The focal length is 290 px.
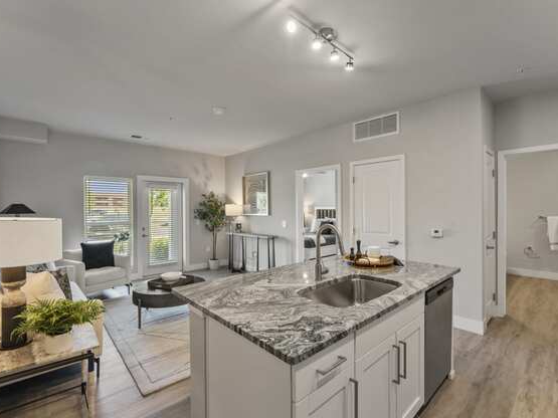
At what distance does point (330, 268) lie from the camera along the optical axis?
7.32ft

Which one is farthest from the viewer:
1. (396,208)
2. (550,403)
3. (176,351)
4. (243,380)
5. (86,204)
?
(86,204)

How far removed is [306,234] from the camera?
6.79 metres

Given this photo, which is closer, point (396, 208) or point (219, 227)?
point (396, 208)

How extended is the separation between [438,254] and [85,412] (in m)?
3.57

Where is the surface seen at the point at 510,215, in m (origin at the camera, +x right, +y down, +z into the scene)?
(4.53, 0.13, 5.69)

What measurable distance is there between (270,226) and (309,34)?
400cm

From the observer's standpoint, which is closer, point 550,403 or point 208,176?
point 550,403

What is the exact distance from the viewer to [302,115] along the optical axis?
13.3ft

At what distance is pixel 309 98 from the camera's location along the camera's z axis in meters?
3.44

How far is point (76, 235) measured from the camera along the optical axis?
4895mm

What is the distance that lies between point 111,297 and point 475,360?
462cm

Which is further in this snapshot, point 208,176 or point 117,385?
point 208,176

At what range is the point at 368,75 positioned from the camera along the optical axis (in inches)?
111

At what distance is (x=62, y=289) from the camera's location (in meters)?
2.93

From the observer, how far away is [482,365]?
2.51 meters

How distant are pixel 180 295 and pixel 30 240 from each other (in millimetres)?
829

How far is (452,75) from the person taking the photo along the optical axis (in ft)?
9.24

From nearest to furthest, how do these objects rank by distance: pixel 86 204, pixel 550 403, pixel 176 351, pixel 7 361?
pixel 7 361 < pixel 550 403 < pixel 176 351 < pixel 86 204

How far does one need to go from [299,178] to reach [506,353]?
356 centimetres

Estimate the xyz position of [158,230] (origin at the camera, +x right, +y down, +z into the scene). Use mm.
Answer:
(-2445, 438, 5948)

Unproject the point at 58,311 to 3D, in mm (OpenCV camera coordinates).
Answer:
(-1288, 603, 1720)

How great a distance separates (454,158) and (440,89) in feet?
2.50
